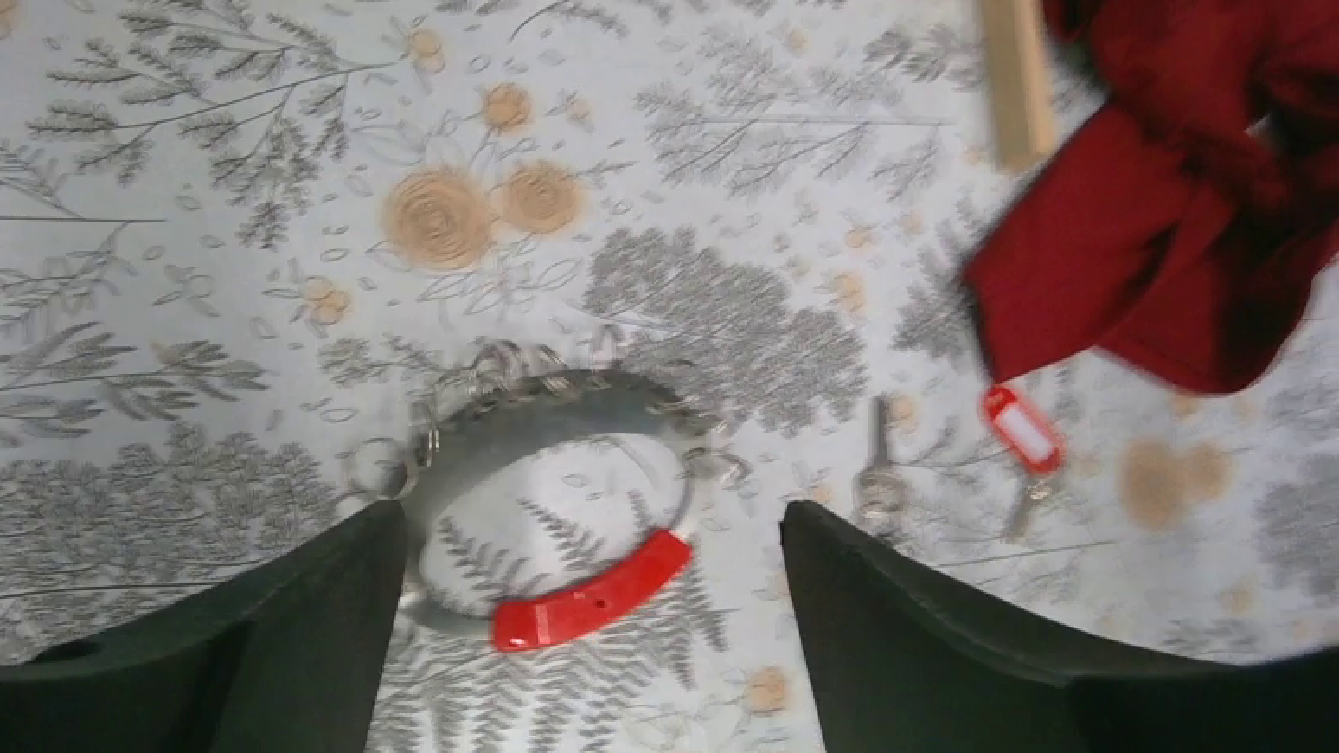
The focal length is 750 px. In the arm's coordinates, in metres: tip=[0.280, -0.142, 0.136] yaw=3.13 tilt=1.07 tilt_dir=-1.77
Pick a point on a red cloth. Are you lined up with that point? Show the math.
Red cloth: pixel (1153, 258)
Spot straight below the gripper: (490, 521)
Offset right in the picture ≈ 0.335 m
Offset up in the picture ≈ 0.136 m
Picture right, in the arm's axes = (cos(yaw), sin(yaw)) = (cos(3.13), sin(3.13)) = (-1.000, 0.012)
Picture up, in the arm's axes = (-sin(yaw), cos(yaw)) = (-0.012, -1.000)
Move = offset right × picture right + offset up × picture up = 0.335 × (-1.000, 0.012) + 0.136 × (-0.012, -1.000) = (-0.337, -0.132) m
Goal = tip + move = (0.280, -0.142) + (-0.337, -0.132) = (-0.057, -0.274) m
Length of the move = √((-0.337)² + (-0.132)²) = 0.362 m
Lined up (within 0.02 m)? 0.362 ≥ 0.02, so no
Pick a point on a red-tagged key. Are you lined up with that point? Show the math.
Red-tagged key: pixel (1016, 421)
Spot straight below the gripper: (490, 521)
Offset right in the picture ≈ 0.246 m
Offset up in the picture ≈ 0.048 m
Picture right, in the arm's axes = (cos(yaw), sin(yaw)) = (cos(3.13), sin(3.13)) = (-1.000, 0.012)
Picture up, in the arm's axes = (-sin(yaw), cos(yaw)) = (-0.012, -1.000)
Move = offset right × picture right + offset up × picture up = 0.246 × (-1.000, 0.012) + 0.048 × (-0.012, -1.000) = (-0.247, -0.045) m
Goal = tip + move = (0.280, -0.142) + (-0.247, -0.045) = (0.033, -0.187) m
Length of the move = √((-0.247)² + (-0.045)²) = 0.251 m
Lined up (within 0.02 m)? 0.251 ≥ 0.02, so no
